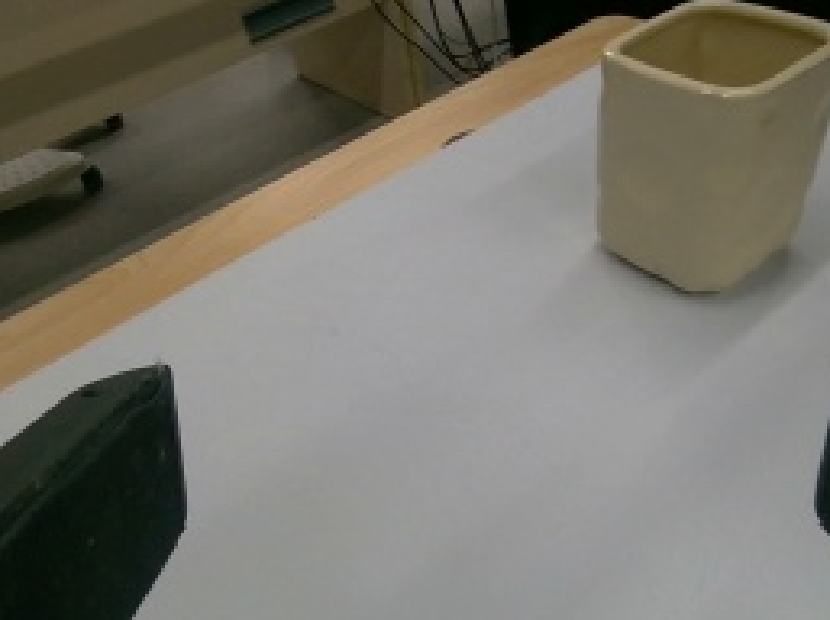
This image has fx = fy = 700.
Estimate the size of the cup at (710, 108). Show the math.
Physical size ~ 12.8 cm
Edge pixels: (665, 279), (739, 4)
Apparent size = sqrt((739 - 665)**2 + (279 - 4)**2) = 285 px
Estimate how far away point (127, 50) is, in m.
1.25
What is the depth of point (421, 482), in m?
0.29
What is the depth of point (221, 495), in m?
0.30
